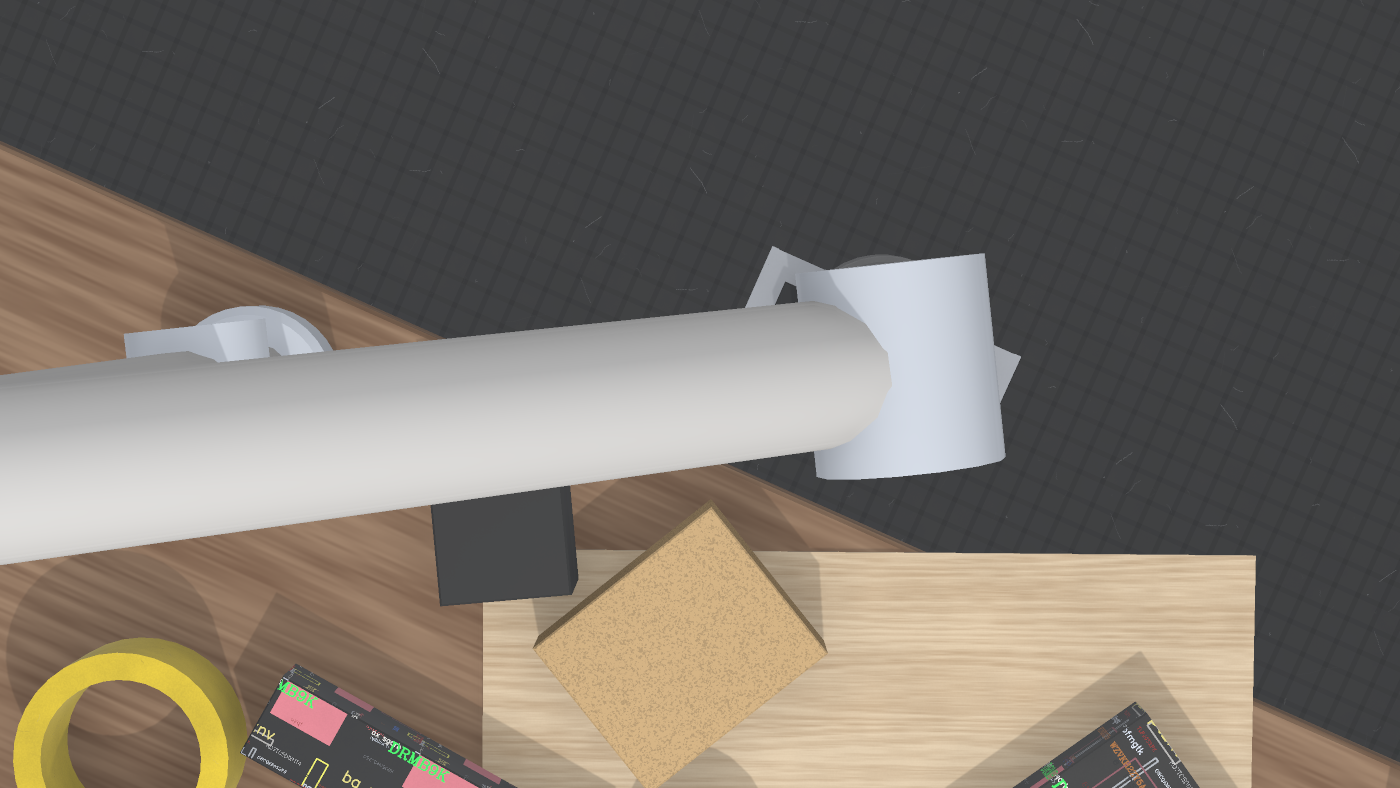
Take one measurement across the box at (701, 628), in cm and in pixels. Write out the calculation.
True span ≈ 11.0 cm
Edges: (589, 718), (770, 575)
Span in the image = √((770 − 589)² + (718 − 575)²) = 231 px
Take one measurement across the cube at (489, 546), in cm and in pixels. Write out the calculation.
True span ≈ 6.5 cm
Edges: (435, 552), (574, 539)
Span in the image = √((574 − 435)² + (552 − 539)²) = 140 px
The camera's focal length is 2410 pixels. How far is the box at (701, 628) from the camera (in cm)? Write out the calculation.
Depth = focal length × true span ÷ span in the image = 2410 × 11.0 ÷ 231 = 114.8 cm
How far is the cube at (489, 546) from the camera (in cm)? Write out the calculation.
Depth = focal length × true span ÷ span in the image = 2410 × 6.5 ÷ 140 = 111.9 cm
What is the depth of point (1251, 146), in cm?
203.0
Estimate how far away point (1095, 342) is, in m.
2.038
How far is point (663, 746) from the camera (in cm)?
114.4
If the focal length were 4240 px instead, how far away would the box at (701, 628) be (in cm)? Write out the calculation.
Depth = focal length × true span ÷ span in the image = 4240 × 11.0 ÷ 231 = 201.9 cm
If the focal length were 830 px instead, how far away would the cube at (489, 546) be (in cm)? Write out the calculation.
Depth = focal length × true span ÷ span in the image = 830 × 6.5 ÷ 140 = 38.5 cm
